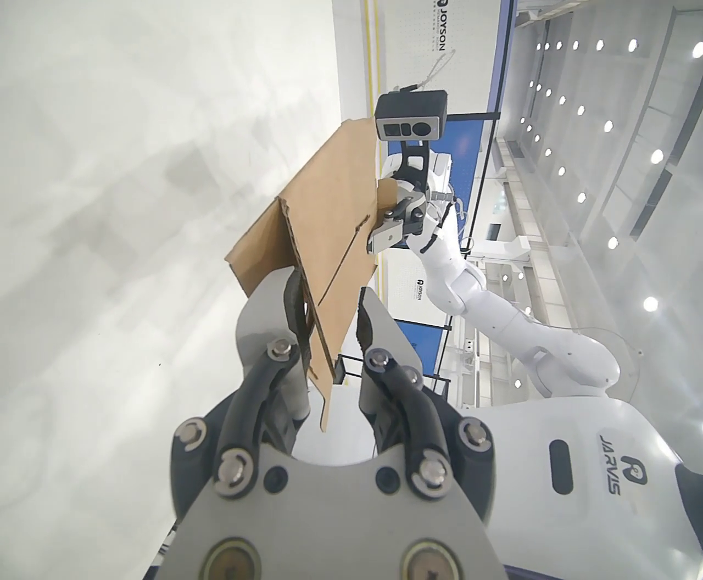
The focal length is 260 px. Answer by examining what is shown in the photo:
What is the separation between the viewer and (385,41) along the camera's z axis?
224.2 cm

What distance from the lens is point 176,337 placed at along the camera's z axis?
274 millimetres

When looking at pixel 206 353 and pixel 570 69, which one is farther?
pixel 570 69

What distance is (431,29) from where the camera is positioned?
80.83 inches

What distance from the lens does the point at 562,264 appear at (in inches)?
188.23

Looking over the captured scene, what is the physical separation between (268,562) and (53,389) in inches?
9.23

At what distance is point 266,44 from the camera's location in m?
0.318

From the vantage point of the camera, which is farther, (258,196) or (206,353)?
(258,196)

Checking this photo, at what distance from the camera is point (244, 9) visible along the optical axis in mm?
272

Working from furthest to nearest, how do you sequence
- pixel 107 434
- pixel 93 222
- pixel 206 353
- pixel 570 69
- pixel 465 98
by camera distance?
pixel 570 69 → pixel 465 98 → pixel 206 353 → pixel 107 434 → pixel 93 222

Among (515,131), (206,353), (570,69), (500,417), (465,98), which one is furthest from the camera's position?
(515,131)

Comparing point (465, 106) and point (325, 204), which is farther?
point (465, 106)

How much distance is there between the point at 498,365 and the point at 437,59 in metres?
4.901

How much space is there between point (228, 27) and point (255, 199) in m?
0.182

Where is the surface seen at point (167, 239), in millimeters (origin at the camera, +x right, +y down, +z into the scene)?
(-162, -53, 247)

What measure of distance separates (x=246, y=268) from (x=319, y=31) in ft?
1.761

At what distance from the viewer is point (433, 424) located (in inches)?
2.67

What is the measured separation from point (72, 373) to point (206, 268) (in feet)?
0.503

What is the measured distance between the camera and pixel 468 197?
2840 millimetres

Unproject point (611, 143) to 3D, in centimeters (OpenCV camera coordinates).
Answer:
(444.6, -243.5, 381.8)

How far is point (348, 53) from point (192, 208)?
2.443 meters

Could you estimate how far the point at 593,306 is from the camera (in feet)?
13.181

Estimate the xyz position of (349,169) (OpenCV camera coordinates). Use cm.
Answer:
(0.9, -8.3, 17.3)
